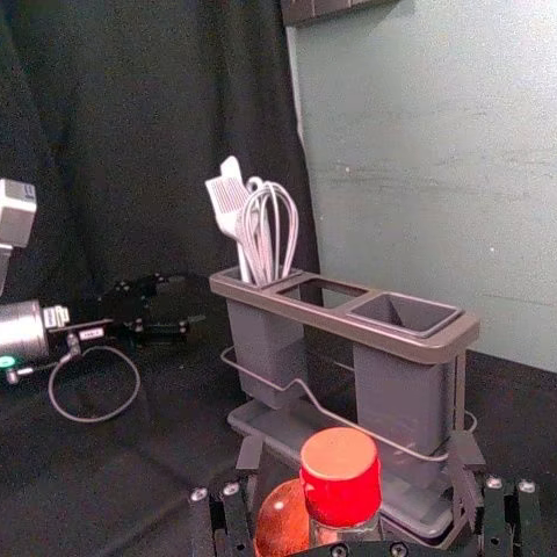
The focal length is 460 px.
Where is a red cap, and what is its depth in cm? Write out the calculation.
Pixel: (341, 476)
Endpoints: (340, 427), (340, 529)
Size in pixels = 529 - 427 = 102 px
Physical size ~ 3.5 cm
Distance from the camera = focal length * physical size / size in pixels = 460 * 3.5 / 102 = 15.8 cm
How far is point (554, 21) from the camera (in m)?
0.653
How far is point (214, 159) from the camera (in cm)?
95.0
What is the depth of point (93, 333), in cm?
44.7
